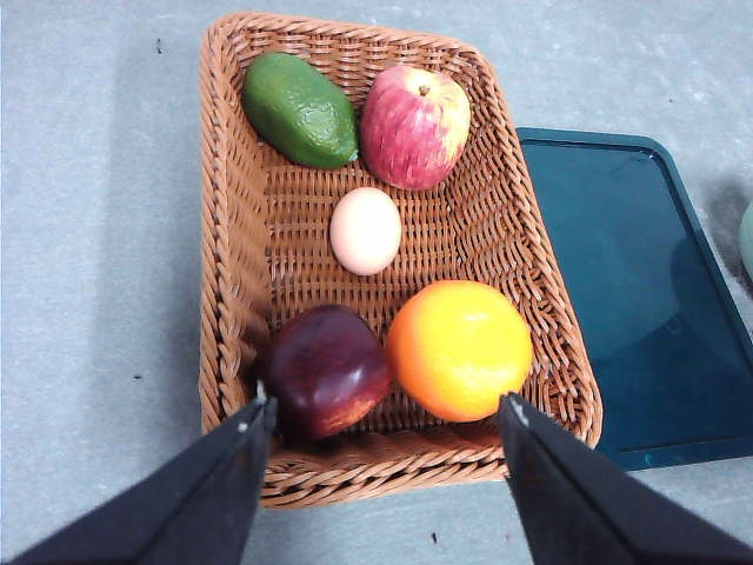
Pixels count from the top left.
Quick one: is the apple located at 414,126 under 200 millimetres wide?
yes
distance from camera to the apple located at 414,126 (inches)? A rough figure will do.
The depth is 13 inches.
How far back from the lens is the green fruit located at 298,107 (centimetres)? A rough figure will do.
Its depth is about 32 centimetres.
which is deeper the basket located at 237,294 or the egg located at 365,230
My answer is the egg.
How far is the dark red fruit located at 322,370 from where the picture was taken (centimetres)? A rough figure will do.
Depth: 24 centimetres.
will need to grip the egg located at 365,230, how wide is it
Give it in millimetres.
43 millimetres wide.
